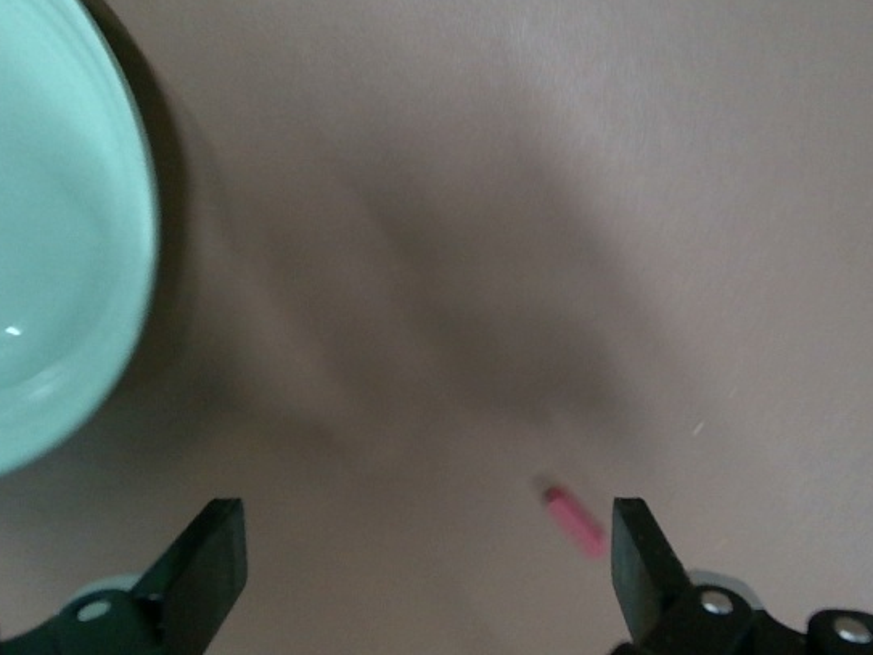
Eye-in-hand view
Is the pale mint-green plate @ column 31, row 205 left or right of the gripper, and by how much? Probably 13.3 cm left.
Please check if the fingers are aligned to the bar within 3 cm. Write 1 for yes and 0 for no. 0
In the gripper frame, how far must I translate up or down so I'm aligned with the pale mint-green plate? 8.2 cm up in the tool frame.
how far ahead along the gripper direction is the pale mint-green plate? It's 4.4 cm.
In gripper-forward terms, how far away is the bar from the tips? It's 5.6 cm.
